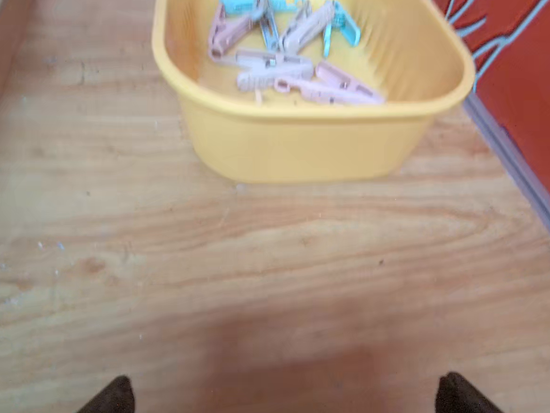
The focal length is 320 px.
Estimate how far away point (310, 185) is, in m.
0.195
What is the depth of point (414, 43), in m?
0.212
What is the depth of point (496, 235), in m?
0.195
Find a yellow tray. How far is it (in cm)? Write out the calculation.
Position in the image: (290, 139)
Endpoints: (155, 58), (471, 58)
Span in the image = 471 − 155 = 316 px
Actual span ≈ 16.0 cm
Distance = focal length × actual span ÷ span in the image = 320 × 16.0 ÷ 316 = 16.2 cm
